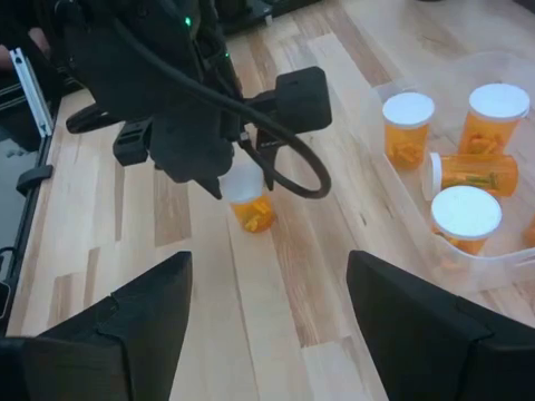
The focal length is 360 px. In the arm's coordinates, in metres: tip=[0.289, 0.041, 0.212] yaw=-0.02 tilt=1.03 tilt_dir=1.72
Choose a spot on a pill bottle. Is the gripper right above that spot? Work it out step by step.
Pill bottle: pixel (498, 100)
Spot straight below the gripper: (325, 395)
Gap right in the image: about 0.184 m
Gap up in the image: about 0.212 m
Image right, in the arm's axes = (cos(yaw), sin(yaw)) = (cos(-0.02), sin(-0.02)) = (1.000, -0.020)
Image up, in the arm's axes = (-sin(yaw), cos(yaw)) = (0.020, 1.000)
Move = gap right * image right + gap up * image up = 0.184 * (1.000, -0.020) + 0.212 * (0.020, 1.000) = (0.188, 0.208) m
Goal = tip + move = (0.289, 0.041) + (0.188, 0.208) = (0.477, 0.249) m
Distance to move = sqrt(0.188^2 + 0.208^2) = 0.280 m
Lined up (within 0.02 m)? 0.280 >= 0.02, so no
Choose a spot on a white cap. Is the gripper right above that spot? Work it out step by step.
White cap: pixel (466, 213)
Spot straight below the gripper: (325, 395)
Gap right in the image: about 0.122 m
Gap up in the image: about 0.103 m
Image right, in the arm's axes = (cos(yaw), sin(yaw)) = (cos(-0.02), sin(-0.02)) = (1.000, -0.020)
Image up, in the arm's axes = (-sin(yaw), cos(yaw)) = (0.020, 1.000)
Move = gap right * image right + gap up * image up = 0.122 * (1.000, -0.020) + 0.103 * (0.020, 1.000) = (0.124, 0.101) m
Goal = tip + move = (0.289, 0.041) + (0.124, 0.101) = (0.413, 0.142) m
Distance to move = sqrt(0.124^2 + 0.101^2) = 0.160 m
Lined up (within 0.02 m)? 0.160 >= 0.02, so no
